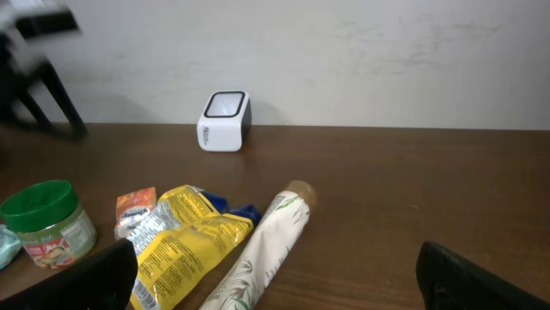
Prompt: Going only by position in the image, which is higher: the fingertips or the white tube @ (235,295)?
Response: The fingertips.

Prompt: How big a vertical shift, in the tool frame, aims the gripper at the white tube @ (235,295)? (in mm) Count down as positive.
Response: 120

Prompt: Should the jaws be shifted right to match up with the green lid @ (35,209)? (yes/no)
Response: No.

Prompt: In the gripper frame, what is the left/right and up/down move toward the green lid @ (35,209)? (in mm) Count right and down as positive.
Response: -248, 101

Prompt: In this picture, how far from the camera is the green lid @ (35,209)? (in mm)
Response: 288

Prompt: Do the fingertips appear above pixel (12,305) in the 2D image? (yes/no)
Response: Yes.

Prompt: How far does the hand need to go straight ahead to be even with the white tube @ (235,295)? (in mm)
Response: 80

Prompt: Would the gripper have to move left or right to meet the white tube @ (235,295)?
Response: left

